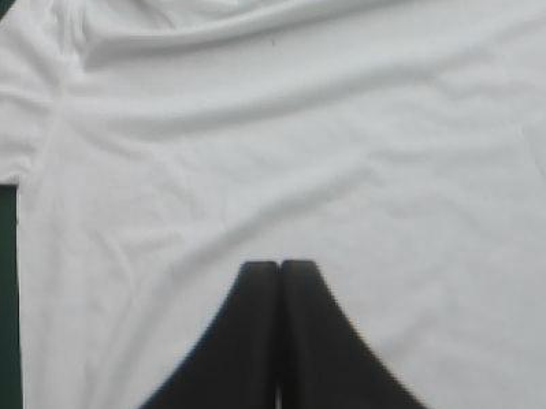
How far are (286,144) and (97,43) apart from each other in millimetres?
175

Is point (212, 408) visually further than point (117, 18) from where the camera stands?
No

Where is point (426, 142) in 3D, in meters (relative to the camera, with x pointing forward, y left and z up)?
(0.478, -0.109, 0.044)

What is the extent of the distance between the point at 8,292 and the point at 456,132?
34.1cm

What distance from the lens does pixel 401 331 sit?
441mm

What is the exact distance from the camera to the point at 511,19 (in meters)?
0.493

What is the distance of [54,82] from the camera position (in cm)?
54.0

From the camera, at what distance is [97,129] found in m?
0.527

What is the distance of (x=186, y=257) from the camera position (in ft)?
1.587

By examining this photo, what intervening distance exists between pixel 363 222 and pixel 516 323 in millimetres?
114

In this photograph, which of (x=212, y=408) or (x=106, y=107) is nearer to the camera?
(x=212, y=408)

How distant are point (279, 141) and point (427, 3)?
159mm

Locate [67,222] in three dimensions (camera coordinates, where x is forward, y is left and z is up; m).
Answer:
(0.511, 0.153, -0.013)

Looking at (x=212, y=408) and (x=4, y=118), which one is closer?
(x=212, y=408)

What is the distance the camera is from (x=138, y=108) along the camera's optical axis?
1.716 ft

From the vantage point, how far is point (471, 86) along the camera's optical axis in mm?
483

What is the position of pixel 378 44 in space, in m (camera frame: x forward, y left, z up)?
(0.507, -0.081, 0.122)

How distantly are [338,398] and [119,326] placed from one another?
42.0 centimetres

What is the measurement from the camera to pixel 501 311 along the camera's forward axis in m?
0.434

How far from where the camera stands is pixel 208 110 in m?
0.512

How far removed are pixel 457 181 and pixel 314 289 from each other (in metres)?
0.380
